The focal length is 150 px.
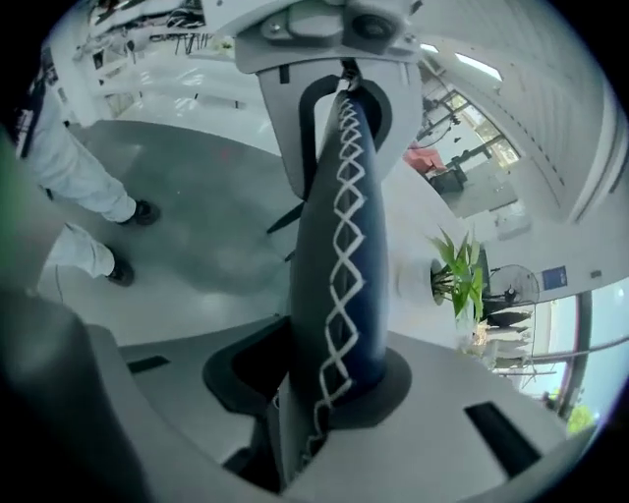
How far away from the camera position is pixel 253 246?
2.831 feet

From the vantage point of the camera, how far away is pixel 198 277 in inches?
26.36

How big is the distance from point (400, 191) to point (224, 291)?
2.858ft

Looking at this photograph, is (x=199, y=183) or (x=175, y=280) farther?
(x=199, y=183)

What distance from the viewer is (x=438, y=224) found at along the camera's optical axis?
11.94 inches

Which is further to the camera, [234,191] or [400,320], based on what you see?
[234,191]

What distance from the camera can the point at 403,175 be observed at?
27.2 cm

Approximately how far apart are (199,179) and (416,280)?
118.9cm

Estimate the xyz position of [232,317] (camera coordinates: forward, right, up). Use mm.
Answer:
(703, -434, -378)

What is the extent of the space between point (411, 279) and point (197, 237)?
0.96 meters

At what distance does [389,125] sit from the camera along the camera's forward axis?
0.08 metres

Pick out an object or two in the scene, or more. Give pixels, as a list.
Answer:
- rail (344, 247)

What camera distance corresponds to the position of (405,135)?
79 mm

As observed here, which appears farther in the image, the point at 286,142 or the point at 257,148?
the point at 257,148

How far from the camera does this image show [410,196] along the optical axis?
0.836 feet

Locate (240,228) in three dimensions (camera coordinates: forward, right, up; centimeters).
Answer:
(85.2, -44.3, 12.1)

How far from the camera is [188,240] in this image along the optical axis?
0.69 metres

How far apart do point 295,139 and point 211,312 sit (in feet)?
2.88
